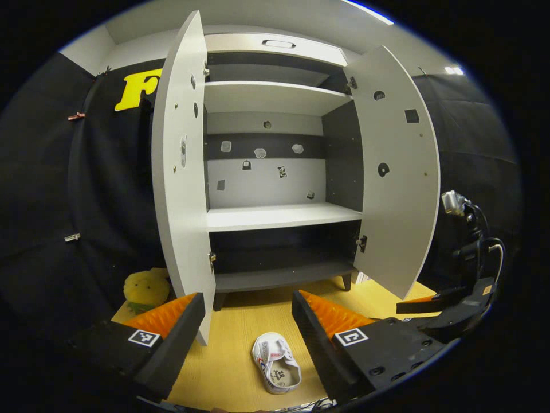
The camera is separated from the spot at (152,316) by 80 millimeters.
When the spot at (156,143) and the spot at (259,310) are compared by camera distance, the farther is the spot at (259,310).
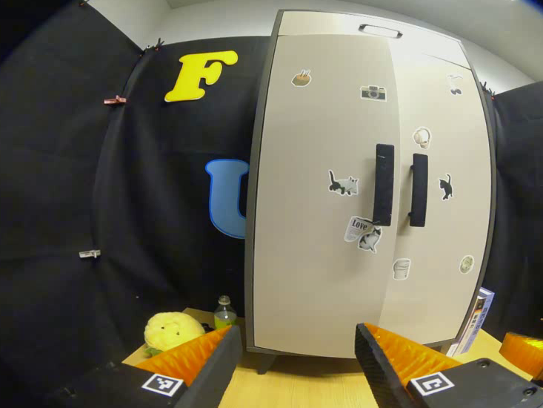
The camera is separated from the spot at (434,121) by 342 millimeters.
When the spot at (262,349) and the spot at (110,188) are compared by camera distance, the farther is the spot at (110,188).
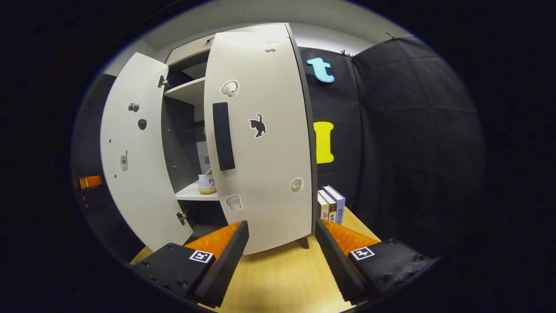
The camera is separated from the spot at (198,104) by 576 millimeters.
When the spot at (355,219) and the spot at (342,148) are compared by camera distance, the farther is the spot at (342,148).
